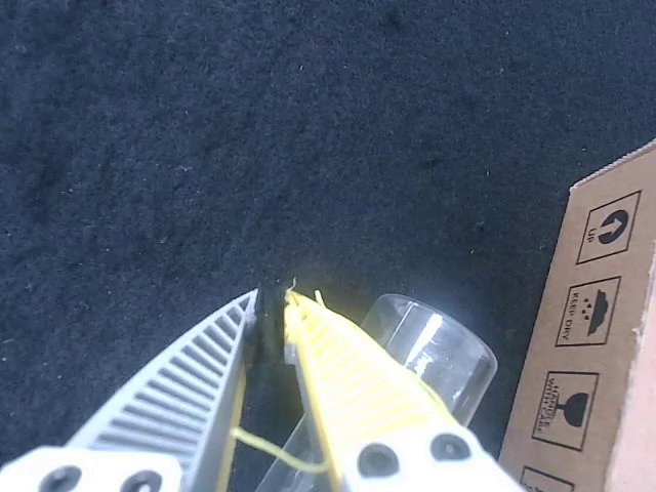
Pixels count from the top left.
Operator: Which is closer to where the photo was taken from, pixel (401, 226) or pixel (260, 453)?
(a) pixel (260, 453)
(b) pixel (401, 226)
Robot: a
Operator: Which is closer to where the photo was taken from, pixel (397, 465) or pixel (326, 279)?
(a) pixel (397, 465)
(b) pixel (326, 279)
Robot: a
Operator: Which is closer to where the photo was taken from, pixel (157, 387) or pixel (643, 151)?
(a) pixel (643, 151)
(b) pixel (157, 387)
Robot: b
Operator: Pixel (281, 166): more than 40 centimeters from the lens or not?
(a) Yes
(b) No
Robot: b
Operator: Estimate the real-world distance between pixel (157, 387) and pixel (397, 465).
(a) 2.7 centimeters
(b) 5.0 centimeters
Robot: b
